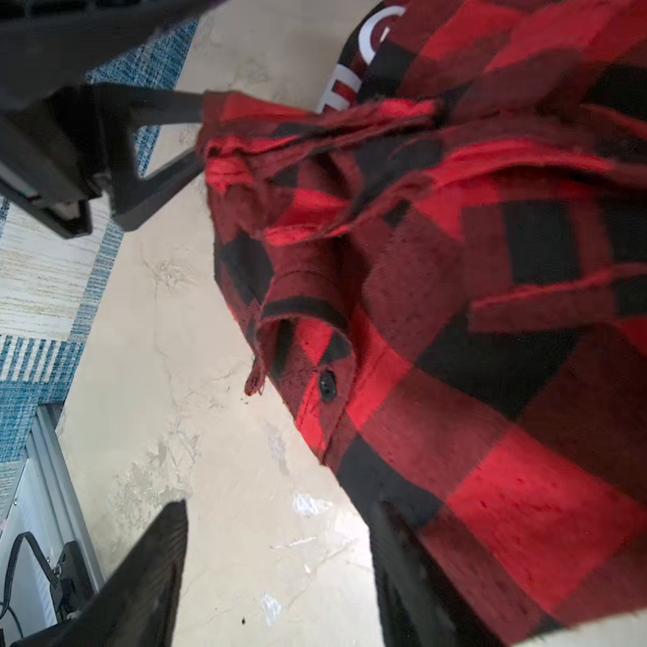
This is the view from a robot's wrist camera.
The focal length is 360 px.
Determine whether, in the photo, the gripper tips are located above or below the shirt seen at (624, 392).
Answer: below
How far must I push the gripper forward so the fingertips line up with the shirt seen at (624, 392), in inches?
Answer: 0.9 inches
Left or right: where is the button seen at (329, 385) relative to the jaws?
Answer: right
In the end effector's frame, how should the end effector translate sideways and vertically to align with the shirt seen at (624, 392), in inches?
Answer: right by 4.0 inches and up by 0.9 inches
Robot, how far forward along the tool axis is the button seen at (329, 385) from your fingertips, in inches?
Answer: 2.9 inches
